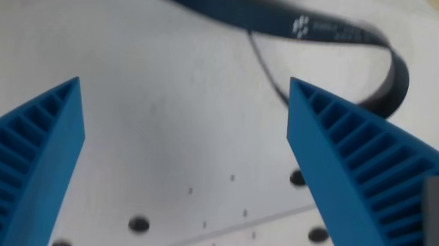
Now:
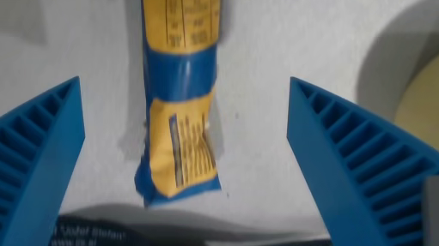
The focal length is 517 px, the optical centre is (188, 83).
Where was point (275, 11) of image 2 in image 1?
out of view
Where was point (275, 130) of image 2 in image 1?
out of view
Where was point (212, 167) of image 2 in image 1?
out of view
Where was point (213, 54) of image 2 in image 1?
out of view
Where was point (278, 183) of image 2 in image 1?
out of view
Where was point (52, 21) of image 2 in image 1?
out of view
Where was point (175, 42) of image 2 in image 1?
out of view
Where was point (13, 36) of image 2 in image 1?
out of view
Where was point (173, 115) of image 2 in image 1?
out of view
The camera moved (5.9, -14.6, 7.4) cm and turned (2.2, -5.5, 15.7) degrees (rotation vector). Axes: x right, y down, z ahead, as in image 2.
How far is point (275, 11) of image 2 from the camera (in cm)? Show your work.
In image 1: out of view, so can't triangulate
Estimated depth ~ 23.8 cm
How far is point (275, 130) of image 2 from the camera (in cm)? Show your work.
In image 1: out of view, so can't triangulate
Estimated depth ~ 26.2 cm
